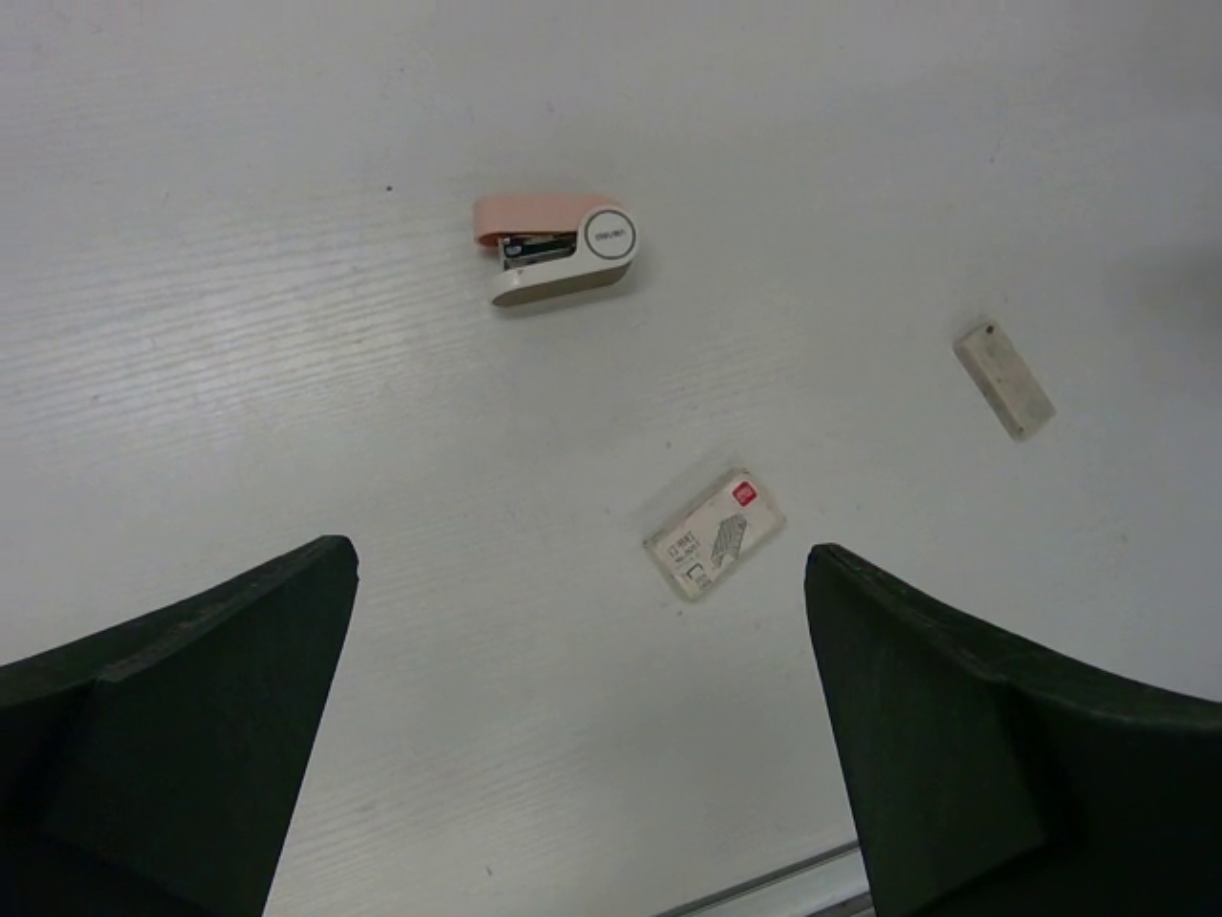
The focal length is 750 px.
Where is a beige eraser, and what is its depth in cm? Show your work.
Position in the image: (1007, 379)
Opposite edges: (970, 329), (1037, 428)
Apparent size = √((1037 - 970)² + (428 - 329)²) = 120 px
True size ≈ 5.8 cm
Distance = focal length · true size / apparent size = 750 · 5.8 / 120 = 36.2 cm
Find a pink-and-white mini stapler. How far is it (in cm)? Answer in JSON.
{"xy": [558, 251], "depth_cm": 30.0}
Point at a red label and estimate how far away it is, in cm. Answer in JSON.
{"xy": [745, 493], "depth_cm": 31.6}
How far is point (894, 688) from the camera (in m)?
0.104
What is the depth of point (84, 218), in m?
0.292
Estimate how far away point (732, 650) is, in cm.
32.6
